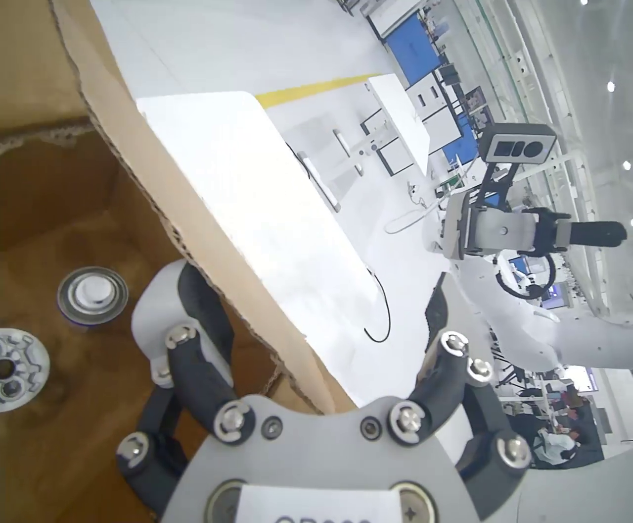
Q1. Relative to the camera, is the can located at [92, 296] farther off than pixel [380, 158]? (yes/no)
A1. No.

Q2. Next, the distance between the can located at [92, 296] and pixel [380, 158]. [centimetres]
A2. Close to 305.7 centimetres.

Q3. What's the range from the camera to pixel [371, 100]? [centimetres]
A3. It's roughly 302.4 centimetres from the lens.

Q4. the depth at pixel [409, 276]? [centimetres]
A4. It's 248.3 centimetres away.

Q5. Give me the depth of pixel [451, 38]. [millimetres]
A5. Roughly 4367 millimetres.

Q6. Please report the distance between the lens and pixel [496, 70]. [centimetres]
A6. 446.6 centimetres or so.

